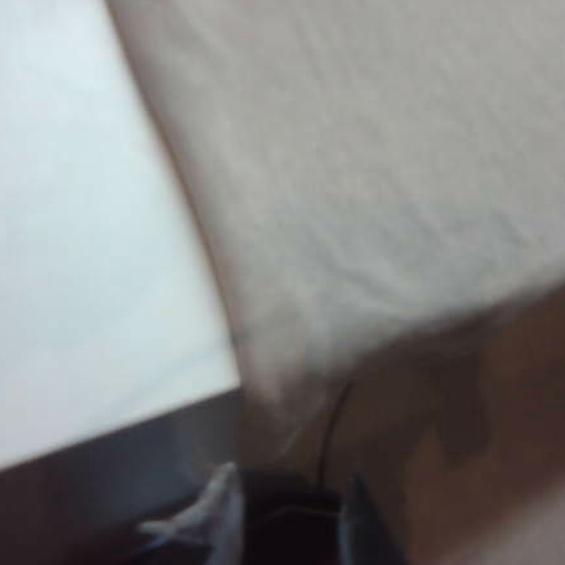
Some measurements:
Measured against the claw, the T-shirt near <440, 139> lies right.
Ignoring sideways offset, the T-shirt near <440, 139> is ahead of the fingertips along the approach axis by 15.2 cm.
